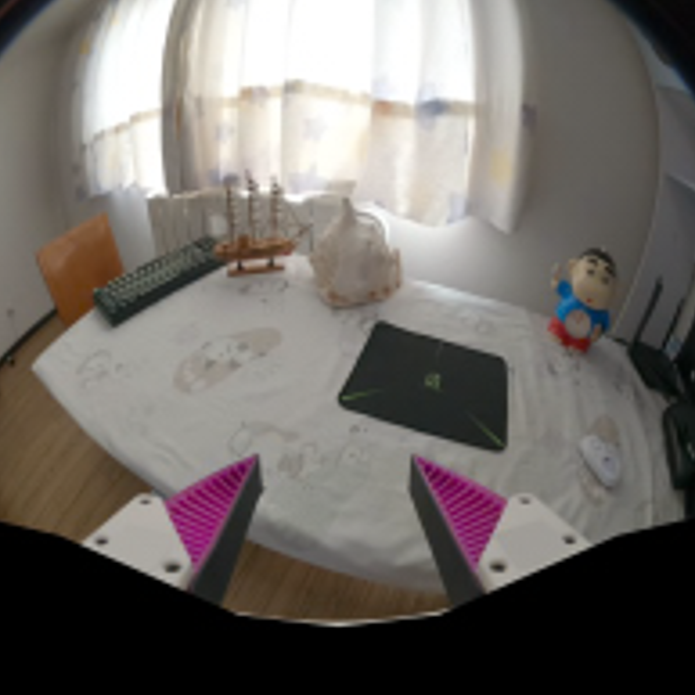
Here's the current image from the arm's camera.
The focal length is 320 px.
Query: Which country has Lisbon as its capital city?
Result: Lisbon is the capital city of Portugal.
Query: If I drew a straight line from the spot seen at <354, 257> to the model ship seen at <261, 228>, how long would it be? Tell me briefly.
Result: ~9.3 inches
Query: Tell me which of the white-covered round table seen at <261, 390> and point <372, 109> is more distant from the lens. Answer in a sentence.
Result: Point <372, 109> is more distant.
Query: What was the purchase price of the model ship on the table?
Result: The purchase price of the model ship cannot be determined from the photo.
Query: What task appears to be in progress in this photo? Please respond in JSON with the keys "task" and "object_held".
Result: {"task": "unclear; the open gripper is positioned over a table of assorted objects, possibly before picking one up", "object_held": null}
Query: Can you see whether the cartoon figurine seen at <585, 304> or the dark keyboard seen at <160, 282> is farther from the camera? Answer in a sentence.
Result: The dark keyboard is further away.
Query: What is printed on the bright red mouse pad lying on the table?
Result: The mouse pad is black rather than red, and it bears a small green logo with green streaks near its corners.
